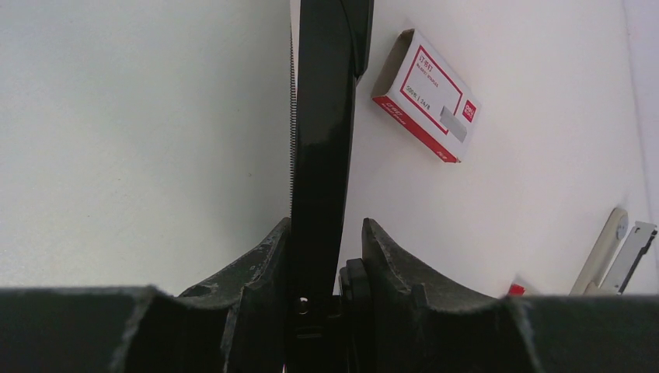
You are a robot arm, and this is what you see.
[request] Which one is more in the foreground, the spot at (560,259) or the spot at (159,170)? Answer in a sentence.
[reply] The spot at (159,170) sits closer.
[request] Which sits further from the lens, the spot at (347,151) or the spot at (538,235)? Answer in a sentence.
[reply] The spot at (538,235) is more distant.
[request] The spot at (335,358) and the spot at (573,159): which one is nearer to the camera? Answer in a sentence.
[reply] The spot at (335,358) is in front.
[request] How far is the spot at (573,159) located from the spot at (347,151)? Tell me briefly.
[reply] About 288 mm, straight-line.
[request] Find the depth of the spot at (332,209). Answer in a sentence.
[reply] It's about 111 mm away.
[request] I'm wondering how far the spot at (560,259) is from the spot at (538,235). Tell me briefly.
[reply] 60 mm or so.
